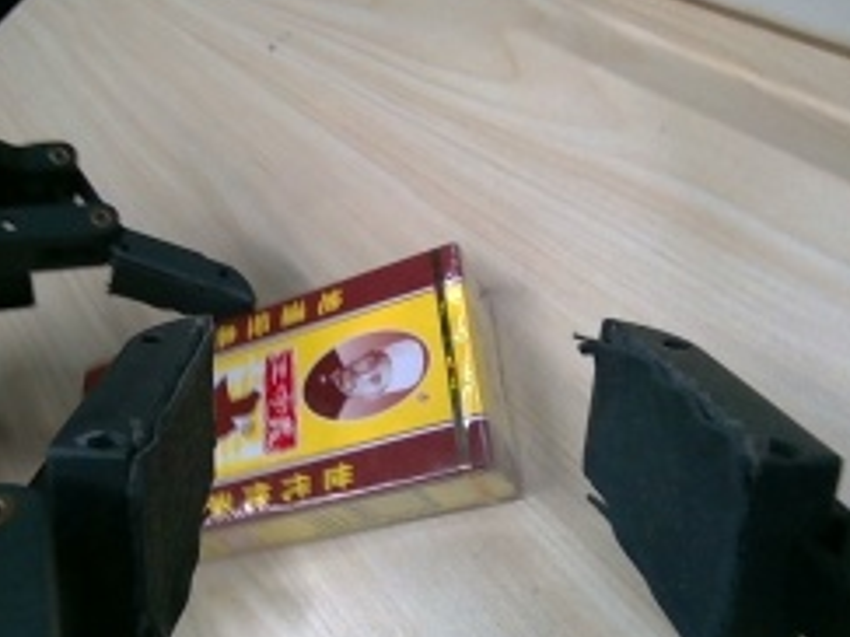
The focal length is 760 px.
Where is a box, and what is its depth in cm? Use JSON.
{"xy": [362, 435], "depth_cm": 17.3}
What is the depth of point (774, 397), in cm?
15.7
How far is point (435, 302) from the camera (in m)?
0.180
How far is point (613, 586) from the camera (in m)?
0.156
